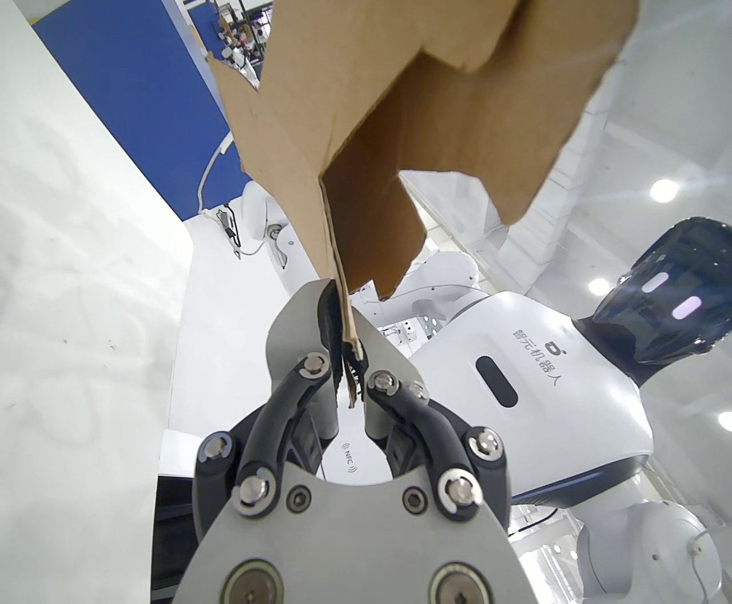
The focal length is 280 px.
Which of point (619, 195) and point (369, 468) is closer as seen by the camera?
point (369, 468)

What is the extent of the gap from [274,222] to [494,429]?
0.36 m

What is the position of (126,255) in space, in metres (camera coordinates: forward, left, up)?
(0.385, 0.337, 0.078)

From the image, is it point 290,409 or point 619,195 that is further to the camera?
point 619,195

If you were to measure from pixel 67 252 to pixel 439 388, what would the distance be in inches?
19.14

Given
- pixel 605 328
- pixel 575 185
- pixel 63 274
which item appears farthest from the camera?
pixel 575 185

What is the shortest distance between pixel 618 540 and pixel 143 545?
20.10 inches

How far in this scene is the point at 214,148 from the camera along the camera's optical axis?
2.779 feet

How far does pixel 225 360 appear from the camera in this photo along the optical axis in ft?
6.34

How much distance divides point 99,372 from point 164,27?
34.10 inches

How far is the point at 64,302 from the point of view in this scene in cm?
27.0

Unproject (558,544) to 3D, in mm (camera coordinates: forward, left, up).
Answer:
(3923, -3163, -3690)

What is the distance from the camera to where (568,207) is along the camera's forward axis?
385.2 centimetres

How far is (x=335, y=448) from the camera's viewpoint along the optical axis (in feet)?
1.28

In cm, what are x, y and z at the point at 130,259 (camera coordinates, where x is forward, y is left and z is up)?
(39.0, 33.4, 7.3)

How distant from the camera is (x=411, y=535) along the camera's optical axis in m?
0.05

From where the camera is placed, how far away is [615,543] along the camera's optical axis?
0.27 metres

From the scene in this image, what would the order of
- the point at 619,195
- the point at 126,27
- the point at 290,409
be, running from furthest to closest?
the point at 619,195 > the point at 126,27 > the point at 290,409

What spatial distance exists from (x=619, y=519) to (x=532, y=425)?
0.15 m

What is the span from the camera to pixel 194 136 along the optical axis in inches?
31.74

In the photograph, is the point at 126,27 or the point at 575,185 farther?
the point at 575,185

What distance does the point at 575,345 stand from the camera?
33.7 cm

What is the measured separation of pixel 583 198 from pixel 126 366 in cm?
511.3
